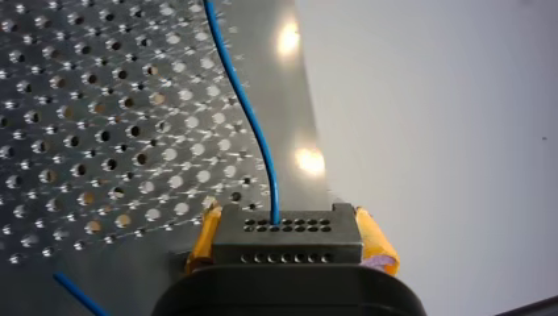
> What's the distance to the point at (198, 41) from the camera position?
It's 28.5 cm away.
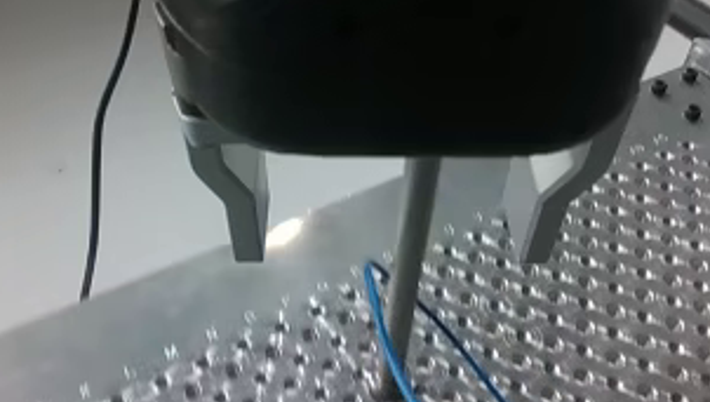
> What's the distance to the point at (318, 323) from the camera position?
It's 34.8 cm away.
